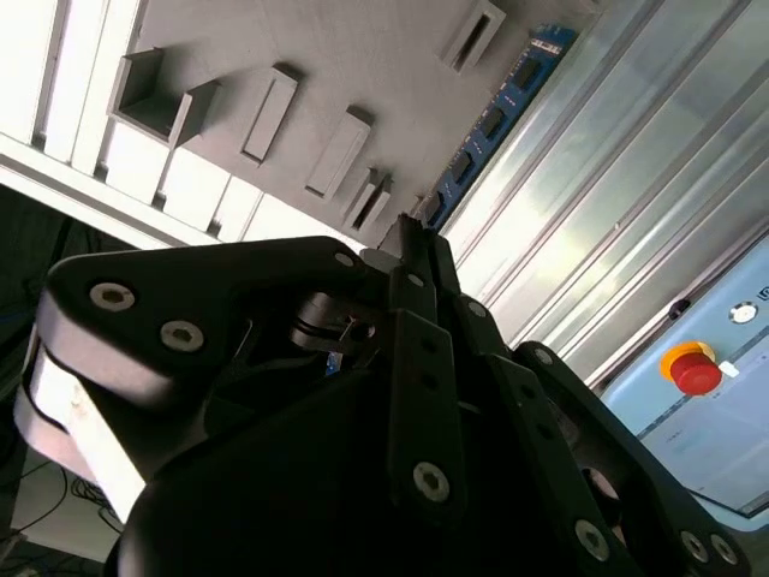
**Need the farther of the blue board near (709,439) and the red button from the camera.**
blue board

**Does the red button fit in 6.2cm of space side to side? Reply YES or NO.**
YES

